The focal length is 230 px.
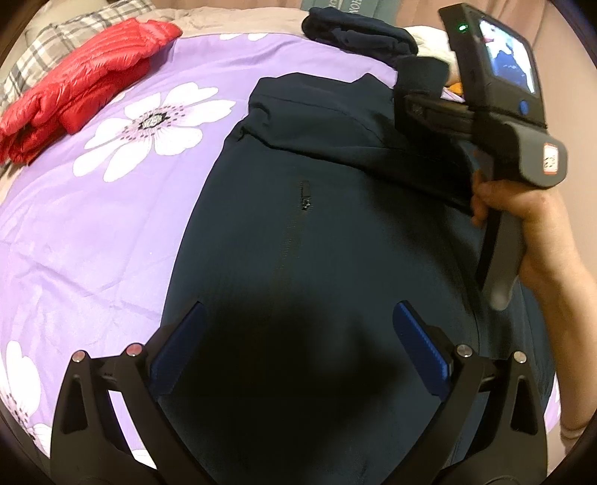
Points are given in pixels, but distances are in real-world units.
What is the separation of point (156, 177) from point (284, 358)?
0.227 m

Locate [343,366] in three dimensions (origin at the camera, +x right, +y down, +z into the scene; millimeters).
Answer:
(31, 90, 141)

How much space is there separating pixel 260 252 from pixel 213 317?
0.208 ft

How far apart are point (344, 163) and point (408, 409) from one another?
0.257m

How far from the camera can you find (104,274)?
15.0 centimetres

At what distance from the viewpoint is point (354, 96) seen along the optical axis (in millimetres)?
360

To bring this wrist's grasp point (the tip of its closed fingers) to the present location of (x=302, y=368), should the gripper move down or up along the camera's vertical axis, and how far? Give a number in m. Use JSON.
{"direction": "down", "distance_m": 0.054}

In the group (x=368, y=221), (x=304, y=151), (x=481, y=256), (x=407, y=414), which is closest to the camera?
(x=407, y=414)

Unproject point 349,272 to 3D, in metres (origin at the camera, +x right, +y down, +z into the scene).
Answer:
(0.041, 0.028, 0.182)

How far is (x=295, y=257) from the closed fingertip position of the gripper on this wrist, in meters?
0.056

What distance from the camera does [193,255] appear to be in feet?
0.548

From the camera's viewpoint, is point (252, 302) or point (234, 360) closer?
point (234, 360)

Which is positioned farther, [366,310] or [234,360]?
[366,310]

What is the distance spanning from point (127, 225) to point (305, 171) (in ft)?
0.639

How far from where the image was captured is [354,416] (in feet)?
0.394

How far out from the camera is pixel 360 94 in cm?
37.0

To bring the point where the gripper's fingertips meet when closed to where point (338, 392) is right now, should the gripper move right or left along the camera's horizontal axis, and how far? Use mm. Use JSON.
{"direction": "right", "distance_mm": 27}

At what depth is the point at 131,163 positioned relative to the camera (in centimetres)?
22.3

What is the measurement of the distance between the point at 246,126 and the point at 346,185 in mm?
140

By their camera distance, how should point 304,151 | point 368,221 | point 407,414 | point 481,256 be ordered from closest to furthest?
point 407,414, point 481,256, point 368,221, point 304,151

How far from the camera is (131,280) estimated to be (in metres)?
0.155

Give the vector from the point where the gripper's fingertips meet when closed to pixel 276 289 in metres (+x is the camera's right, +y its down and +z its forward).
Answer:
(-0.016, 0.003, 0.036)

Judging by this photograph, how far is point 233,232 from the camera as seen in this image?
18.6 cm

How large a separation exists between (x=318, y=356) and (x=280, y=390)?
0.036 meters

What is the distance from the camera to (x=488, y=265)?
133mm

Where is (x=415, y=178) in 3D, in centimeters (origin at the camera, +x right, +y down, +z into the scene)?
(14.0, -7.1, 24.4)

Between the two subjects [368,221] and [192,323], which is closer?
[192,323]
